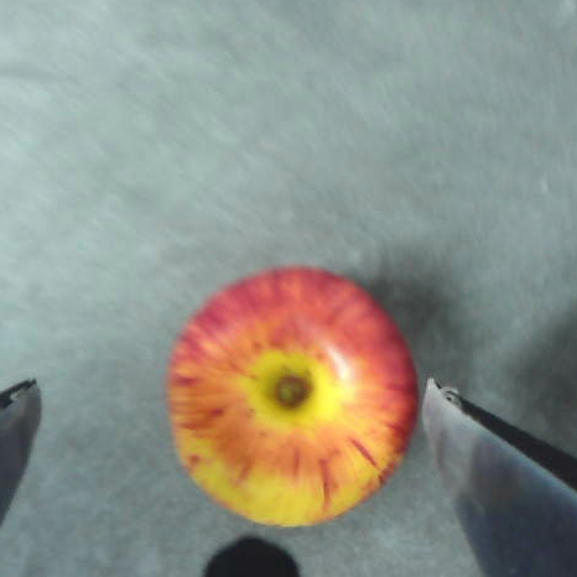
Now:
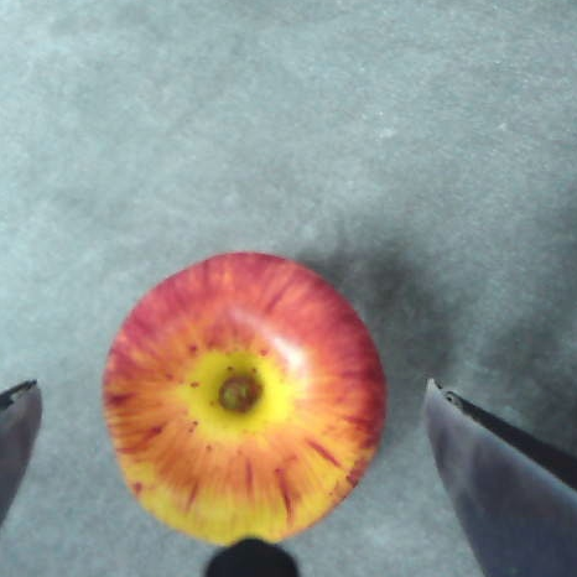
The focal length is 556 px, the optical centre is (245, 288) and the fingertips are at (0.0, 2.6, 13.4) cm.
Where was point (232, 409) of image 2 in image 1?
[284, 403]
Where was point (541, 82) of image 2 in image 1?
out of view
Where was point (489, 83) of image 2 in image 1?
[536, 147]
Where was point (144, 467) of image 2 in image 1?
[204, 442]
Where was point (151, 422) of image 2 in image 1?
[214, 405]
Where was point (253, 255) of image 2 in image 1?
[319, 272]
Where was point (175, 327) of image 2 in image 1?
[244, 325]
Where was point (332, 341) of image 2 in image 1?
[382, 356]
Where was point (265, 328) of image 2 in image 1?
[324, 337]
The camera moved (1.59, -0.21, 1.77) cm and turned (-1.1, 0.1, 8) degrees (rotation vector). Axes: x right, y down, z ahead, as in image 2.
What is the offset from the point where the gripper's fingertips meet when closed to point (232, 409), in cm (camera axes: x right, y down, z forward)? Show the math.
Match in image 1: (284, 403)
Lens distortion: small
Without the rotation = (284, 403) rotated by (1.1, -0.1, -8) degrees = (298, 385)
Disparity in x = 298 − 232 = 66 px
Pixels from centre = 298 − 245 = 53 px
Depth = (focal length × move right − pixels from centre × move ahead) / disparity = (556 × 1.59 − 53 × 1.77) / 66 = (884.04 − 93.81) / 66 = 790.23 / 66 = 12.0 cm
Right of the camera = (x − centre x) × depth / focal length = (232 − 245) × 12.0 / 556 = -0.3 cm
Down from the camera = (y − centre y) × depth / focal length = (409 − 288) × 12.0 / 556 = 2.6 cm
Offset = (right, down, depth) − fingertips = (-0.3, 2.6, 12.0) − (0.0, 2.6, 13.4) = (-0.3, 0.0, -1.4) cm
Between the fingers? yes
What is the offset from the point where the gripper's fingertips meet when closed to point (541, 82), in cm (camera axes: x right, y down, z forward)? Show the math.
Match in image 1: out of view, so can't triangulate
Estimated depth ≈ 17.5 cm
Right of the camera = (x − centre x) × depth / focal length = (541 − 245) × 17.5 / 556 = 9.3 cm
Down from the camera = (y − centre y) × depth / focal length = (82 − 288) × 17.5 / 556 = -6.5 cm
Offset = (right, down, depth) − fingertips = (9.3, -6.5, 17.5) − (0.0, 2.6, 13.4) = (9.3, -9.1, 4.1) cm
Between the fingers? no
